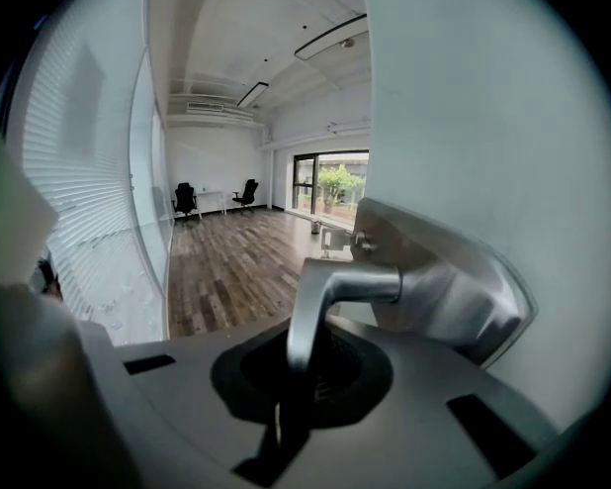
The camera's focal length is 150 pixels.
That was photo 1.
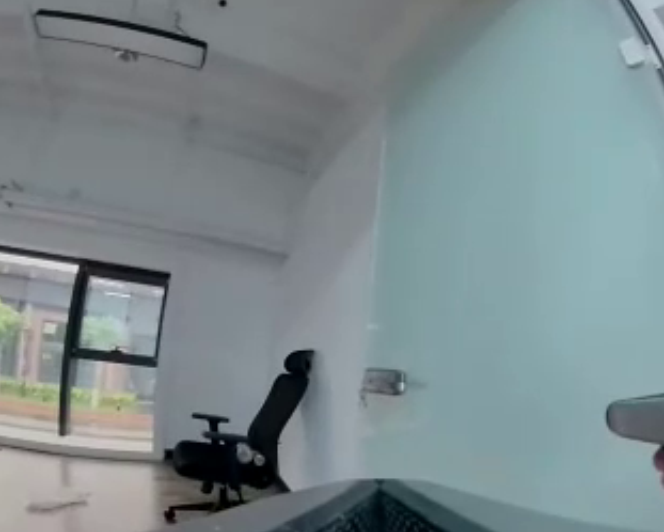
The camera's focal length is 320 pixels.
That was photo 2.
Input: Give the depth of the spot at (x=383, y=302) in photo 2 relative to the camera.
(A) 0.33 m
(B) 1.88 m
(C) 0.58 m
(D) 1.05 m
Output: (D)
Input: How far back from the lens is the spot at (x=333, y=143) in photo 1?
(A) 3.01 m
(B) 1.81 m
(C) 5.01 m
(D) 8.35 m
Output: (A)
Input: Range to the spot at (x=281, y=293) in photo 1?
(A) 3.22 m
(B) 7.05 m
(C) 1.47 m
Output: (C)
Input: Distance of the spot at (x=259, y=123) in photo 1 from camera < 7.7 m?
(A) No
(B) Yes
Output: (B)
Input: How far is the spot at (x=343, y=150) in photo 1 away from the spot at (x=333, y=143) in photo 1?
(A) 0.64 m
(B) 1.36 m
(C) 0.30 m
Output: (C)
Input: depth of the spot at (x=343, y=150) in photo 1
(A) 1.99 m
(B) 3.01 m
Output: (B)
